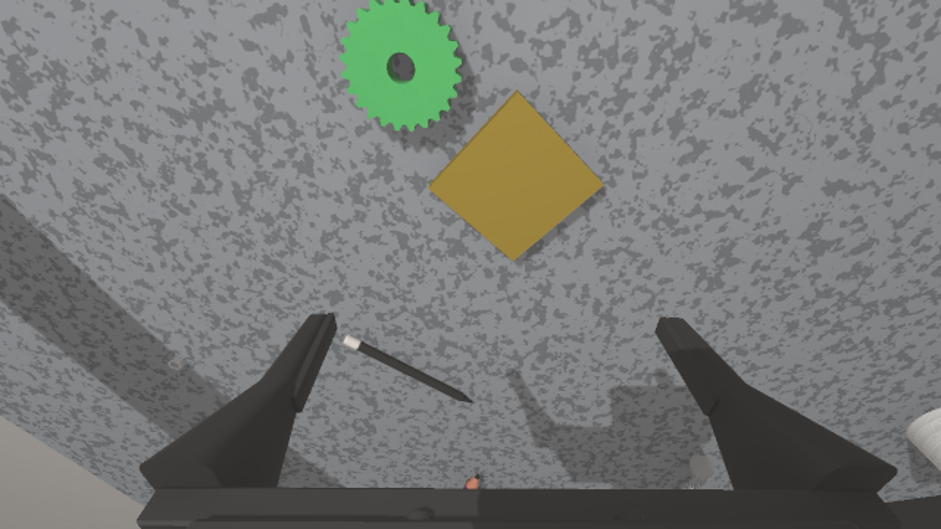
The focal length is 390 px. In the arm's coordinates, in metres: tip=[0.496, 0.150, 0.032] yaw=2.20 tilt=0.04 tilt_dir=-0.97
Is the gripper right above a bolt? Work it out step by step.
Bolt: pixel (700, 470)
Going straight down, the gripper lands at: (492, 187)
Gap right in the picture ≈ 0.194 m
Gap up in the picture ≈ -0.252 m
Picture right, in the arm's axes = (cos(yaw), sin(yaw)) = (cos(2.20), sin(2.20)) = (-0.589, 0.808)
Picture up, in the arm's axes = (-sin(yaw), cos(yaw)) = (-0.808, -0.589)
Move = gap right · picture right + gap up · picture up = 0.194 · (-0.589, 0.808) + (-0.252) · (-0.808, -0.589) = (0.089, 0.305) m
Target = tip + move = (0.496, 0.150) + (0.089, 0.305) = (0.585, 0.455) m
Length of the move = √(0.089² + 0.305²) = 0.318 m
Lined up (within 0.02 m)? 0.318 ≥ 0.02, so no
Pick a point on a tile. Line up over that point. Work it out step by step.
Tile: pixel (515, 178)
Going straight down, the gripper lands at: (492, 187)
Gap right in the picture ≈ 0.012 m
Gap up in the picture ≈ 0.006 m
Picture right, in the arm's axes = (cos(yaw), sin(yaw)) = (cos(2.20), sin(2.20)) = (-0.589, 0.808)
Picture up, in the arm's axes = (-sin(yaw), cos(yaw)) = (-0.808, -0.589)
Move = gap right · picture right + gap up · picture up = 0.012 · (-0.589, 0.808) + 0.006 · (-0.808, -0.589) = (-0.012, 0.006) m
Target = tip + move = (0.496, 0.150) + (-0.012, 0.006) = (0.484, 0.156) m
Length of the move = √((-0.012)² + 0.006²) = 0.013 m
Already lined up (within 0.02 m)? 0.013 < 0.02, so yes
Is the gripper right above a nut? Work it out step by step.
Nut: pixel (177, 363)
Going straight down, the gripper lands at: (492, 187)
Gap right in the picture ≈ -0.242 m
Gap up in the picture ≈ -0.154 m
Picture right, in the arm's axes = (cos(yaw), sin(yaw)) = (cos(2.20), sin(2.20)) = (-0.589, 0.808)
Picture up, in the arm's axes = (-sin(yaw), cos(yaw)) = (-0.808, -0.589)
Move = gap right · picture right + gap up · picture up = -0.242 · (-0.589, 0.808) + (-0.154) · (-0.808, -0.589) = (0.267, -0.105) m
Target = tip + move = (0.496, 0.150) + (0.267, -0.105) = (0.763, 0.045) m
Length of the move = √(0.267² + (-0.105)²) = 0.287 m
Lined up (within 0.02 m)? 0.287 ≥ 0.02, so no
